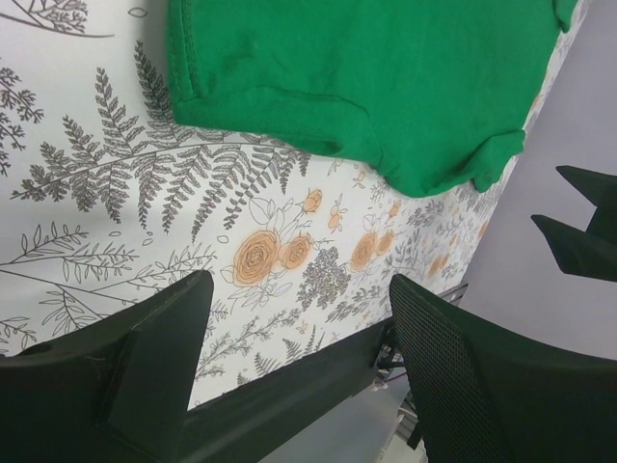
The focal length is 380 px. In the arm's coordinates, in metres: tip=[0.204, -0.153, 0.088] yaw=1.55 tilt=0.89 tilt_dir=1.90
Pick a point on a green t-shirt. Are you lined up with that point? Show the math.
Green t-shirt: at (418, 89)
Where the gripper would land if lowered straight down: (186, 215)
Error right in the picture ≈ 0.212 m
Error up in the picture ≈ 0.025 m
Picture right, in the arm's axes = (cos(yaw), sin(yaw)) = (cos(1.55), sin(1.55)) = (0.021, 1.000)
Picture up, in the arm's axes = (-sin(yaw), cos(yaw)) = (-1.000, 0.021)
Move = error right * picture right + error up * picture up = 0.212 * (0.021, 1.000) + 0.025 * (-1.000, 0.021) = (-0.021, 0.213) m
Goal = tip + move = (0.204, -0.153) + (-0.021, 0.213) = (0.183, 0.060) m
Distance to move = sqrt((-0.021)^2 + 0.213^2) = 0.214 m
Lined up (within 0.02 m)? 0.214 >= 0.02, so no
